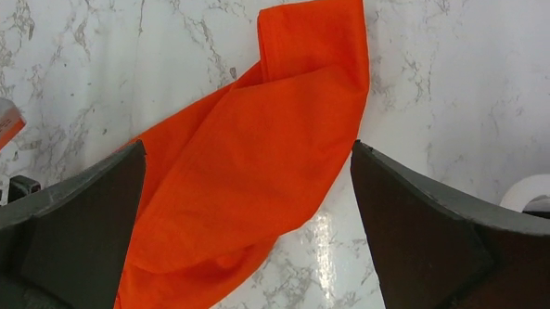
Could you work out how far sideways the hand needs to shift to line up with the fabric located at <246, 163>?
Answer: 0.1 inches to the left
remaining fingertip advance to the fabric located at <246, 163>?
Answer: 3.8 inches
